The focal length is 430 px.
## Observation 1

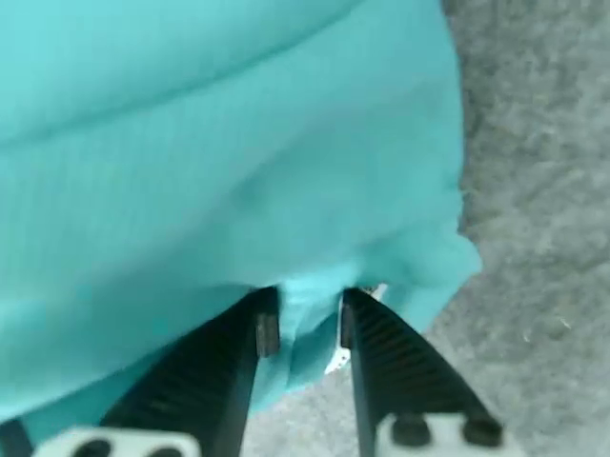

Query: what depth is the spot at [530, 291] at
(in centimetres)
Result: 12.9
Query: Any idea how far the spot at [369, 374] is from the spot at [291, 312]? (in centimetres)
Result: 3.5
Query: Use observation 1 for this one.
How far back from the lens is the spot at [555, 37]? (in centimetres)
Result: 9.2
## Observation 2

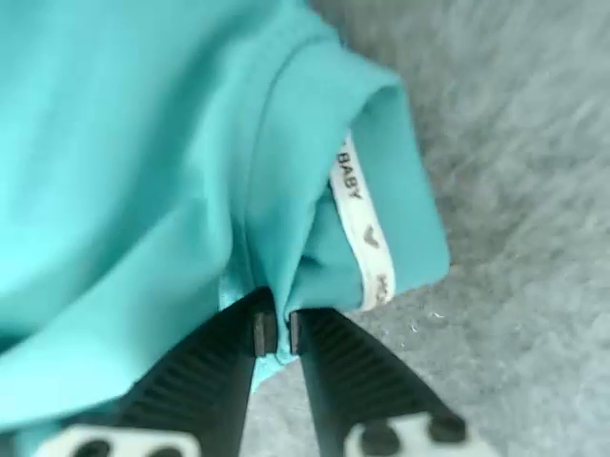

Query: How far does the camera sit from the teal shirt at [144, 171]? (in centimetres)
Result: 12.5
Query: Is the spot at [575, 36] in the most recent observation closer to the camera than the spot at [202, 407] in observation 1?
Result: Nope.
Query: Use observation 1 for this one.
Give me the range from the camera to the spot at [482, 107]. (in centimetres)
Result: 9.8
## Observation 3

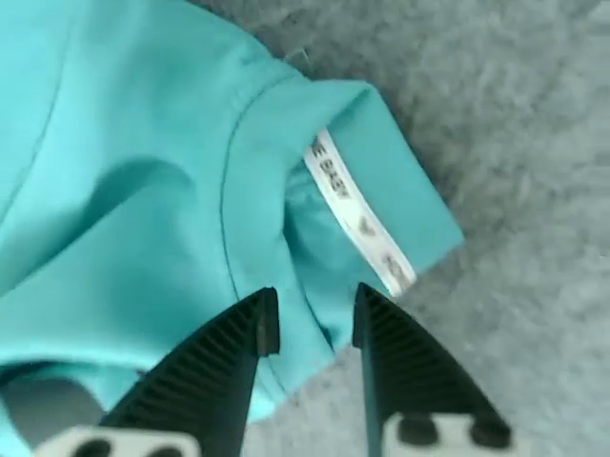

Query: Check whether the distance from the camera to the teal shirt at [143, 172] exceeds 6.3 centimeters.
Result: Yep.
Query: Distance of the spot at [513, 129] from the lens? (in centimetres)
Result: 14.0
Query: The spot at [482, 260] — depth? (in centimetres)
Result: 16.4
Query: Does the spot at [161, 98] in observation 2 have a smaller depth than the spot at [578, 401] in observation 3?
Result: Yep.
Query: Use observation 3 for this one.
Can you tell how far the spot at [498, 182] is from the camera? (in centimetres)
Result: 14.9
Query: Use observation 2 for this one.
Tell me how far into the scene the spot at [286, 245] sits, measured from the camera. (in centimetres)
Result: 12.3
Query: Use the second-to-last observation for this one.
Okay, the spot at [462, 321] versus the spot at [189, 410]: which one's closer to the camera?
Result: spot at [189, 410]
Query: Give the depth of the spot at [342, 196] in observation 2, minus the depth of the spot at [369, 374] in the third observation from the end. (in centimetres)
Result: 2.8
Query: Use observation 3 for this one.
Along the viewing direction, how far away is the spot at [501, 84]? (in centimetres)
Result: 13.3
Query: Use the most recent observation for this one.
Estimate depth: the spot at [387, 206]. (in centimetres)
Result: 13.0
